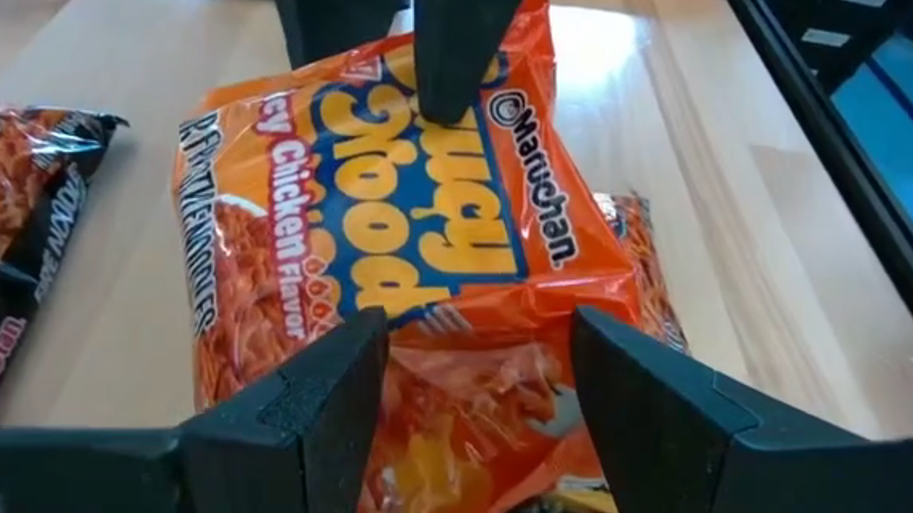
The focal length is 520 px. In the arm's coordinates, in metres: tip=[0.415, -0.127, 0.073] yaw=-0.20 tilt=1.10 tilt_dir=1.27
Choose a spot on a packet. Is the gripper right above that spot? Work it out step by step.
Packet: at (392, 245)
Going straight down, the gripper lands at: (474, 324)
Error right in the image ≈ -0.019 m
Error up in the image ≈ 0.017 m
Image right, in the arm's axes = (cos(yaw), sin(yaw)) = (cos(-0.20), sin(-0.20)) = (0.980, -0.199)
Image up, in the arm's axes = (-sin(yaw), cos(yaw)) = (0.199, 0.980)
Move = error right * image right + error up * image up = -0.019 * (0.980, -0.199) + 0.017 * (0.199, 0.980) = (-0.015, 0.020) m
Target = tip + move = (0.415, -0.127) + (-0.015, 0.020) = (0.400, -0.107) m
Length of the move = sqrt((-0.015)^2 + 0.020^2) = 0.025 m
Lined up (within 0.02 m)? 0.025 >= 0.02, so no
